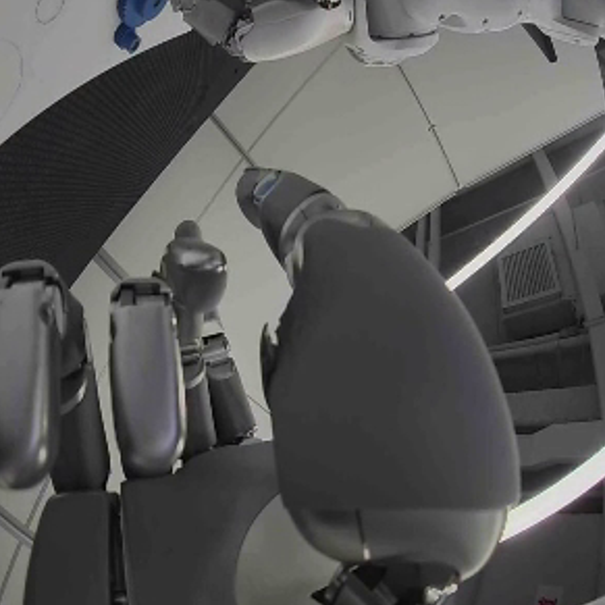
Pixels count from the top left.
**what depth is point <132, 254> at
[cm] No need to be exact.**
About 103 centimeters

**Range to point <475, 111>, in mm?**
About 980 millimeters

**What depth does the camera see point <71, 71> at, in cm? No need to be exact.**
About 15 centimeters

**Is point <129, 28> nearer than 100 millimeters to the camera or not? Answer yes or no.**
No

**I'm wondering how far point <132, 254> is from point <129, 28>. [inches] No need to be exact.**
About 41 inches

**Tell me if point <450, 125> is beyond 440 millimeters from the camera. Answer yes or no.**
Yes

